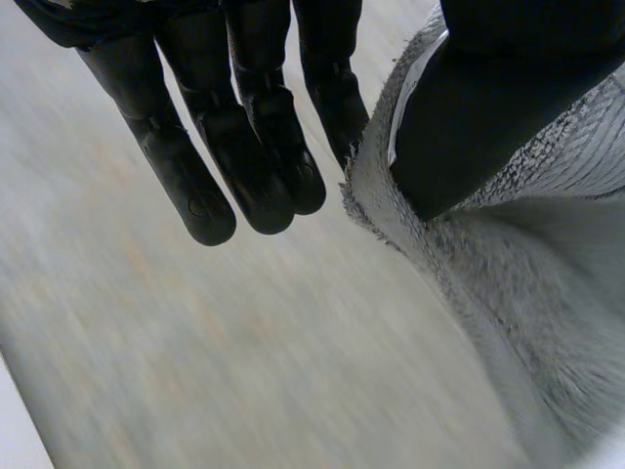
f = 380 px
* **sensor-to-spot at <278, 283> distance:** 22.3 inches.
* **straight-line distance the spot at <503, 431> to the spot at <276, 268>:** 15.2 inches.
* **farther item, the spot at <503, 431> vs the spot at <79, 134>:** The spot at <79, 134>.
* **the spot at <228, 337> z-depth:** 21.6 inches.
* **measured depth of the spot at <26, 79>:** 25.5 inches.
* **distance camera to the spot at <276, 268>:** 22.5 inches.
